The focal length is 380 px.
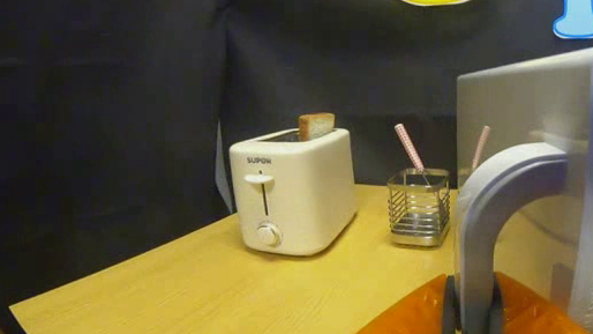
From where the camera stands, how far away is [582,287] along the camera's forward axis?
9.1cm

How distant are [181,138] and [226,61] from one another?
0.264m

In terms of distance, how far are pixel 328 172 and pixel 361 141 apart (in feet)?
1.144

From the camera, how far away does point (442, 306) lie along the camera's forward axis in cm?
11.2

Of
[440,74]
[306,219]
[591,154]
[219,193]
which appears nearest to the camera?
[591,154]

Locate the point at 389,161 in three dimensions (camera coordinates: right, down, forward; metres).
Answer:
(0.208, -0.015, 0.829)

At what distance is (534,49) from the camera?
1.962 ft

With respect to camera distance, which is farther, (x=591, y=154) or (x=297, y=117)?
(x=297, y=117)

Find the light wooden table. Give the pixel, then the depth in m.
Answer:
(207, 321), 0.368 m

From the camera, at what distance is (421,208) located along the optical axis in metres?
0.497

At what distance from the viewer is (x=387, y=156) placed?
2.722 ft

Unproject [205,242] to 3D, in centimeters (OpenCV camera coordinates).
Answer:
(-15.3, 13.2, 58.2)

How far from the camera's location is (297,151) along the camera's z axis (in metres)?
0.472

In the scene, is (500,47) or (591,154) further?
(500,47)

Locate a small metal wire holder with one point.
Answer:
(419, 206)

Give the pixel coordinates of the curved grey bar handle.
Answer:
(489, 217)

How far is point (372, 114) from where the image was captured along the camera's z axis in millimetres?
828

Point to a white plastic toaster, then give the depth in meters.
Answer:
(291, 188), 0.480 meters

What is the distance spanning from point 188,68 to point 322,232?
0.633m

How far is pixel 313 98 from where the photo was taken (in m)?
0.898

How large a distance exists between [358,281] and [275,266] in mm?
117
